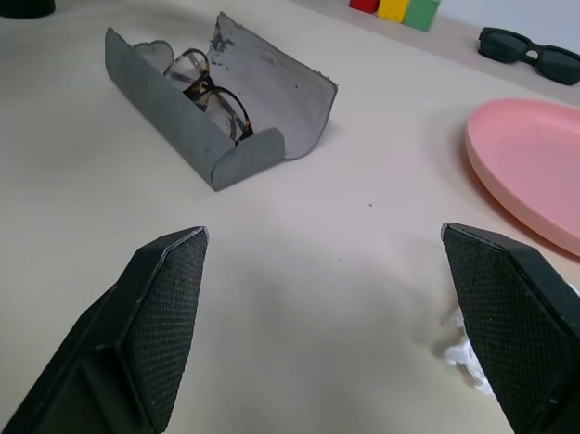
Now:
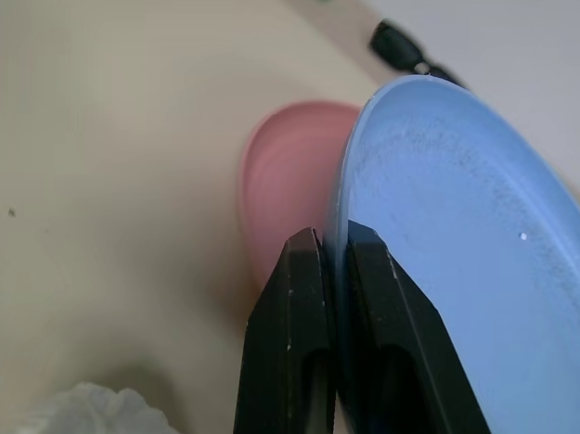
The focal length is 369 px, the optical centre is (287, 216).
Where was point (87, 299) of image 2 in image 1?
[419, 238]
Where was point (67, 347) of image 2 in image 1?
[427, 260]
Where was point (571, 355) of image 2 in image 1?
out of view
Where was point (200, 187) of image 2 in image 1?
[432, 169]
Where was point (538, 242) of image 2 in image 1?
out of view
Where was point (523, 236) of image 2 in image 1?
out of view
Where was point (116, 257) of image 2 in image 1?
[416, 215]
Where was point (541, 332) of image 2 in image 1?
out of view
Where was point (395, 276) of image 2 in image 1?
on the gripper
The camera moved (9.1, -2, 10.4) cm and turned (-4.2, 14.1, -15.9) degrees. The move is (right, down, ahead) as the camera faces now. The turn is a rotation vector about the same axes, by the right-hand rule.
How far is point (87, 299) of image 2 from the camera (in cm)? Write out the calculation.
In image 1: (419, 238)
Lens distortion: small
Corrected for the turn = (419, 238) rotated by (4.2, -14.1, 15.9) degrees = (317, 232)
Shift in x = 317 - 87 = 230 px
Pixels from centre = 317 - 287 = 30 px
Depth = (focal length × move right - pixels from centre × move ahead) / shift = (369 × 9.1 - 30 × 10.4) / 230 = (3357.9 - 312) / 230 = 3045.9 / 230 = 13.2 cm
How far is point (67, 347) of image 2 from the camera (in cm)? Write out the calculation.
In image 1: (427, 260)
Lens distortion: small
Corrected for the turn = (427, 260) rotated by (4.2, -14.1, 15.9) degrees = (318, 254)
Shift in x = 318 - 67 = 251 px
Pixels from centre = 318 - 287 = 31 px
Depth = (focal length × move right - pixels from centre × move ahead) / shift = (369 × 9.1 - 31 × 10.4) / 251 = (3357.9 - 322.4) / 251 = 3035.5 / 251 = 12.1 cm
